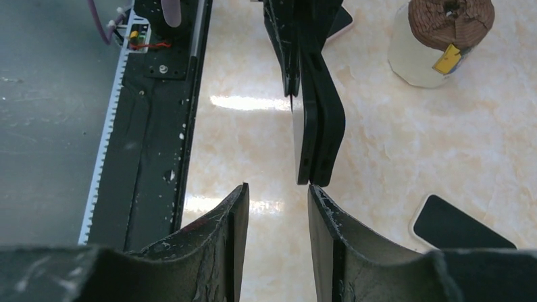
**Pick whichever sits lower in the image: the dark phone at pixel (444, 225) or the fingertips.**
the dark phone at pixel (444, 225)

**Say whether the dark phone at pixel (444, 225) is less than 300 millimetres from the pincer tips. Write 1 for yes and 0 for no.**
0

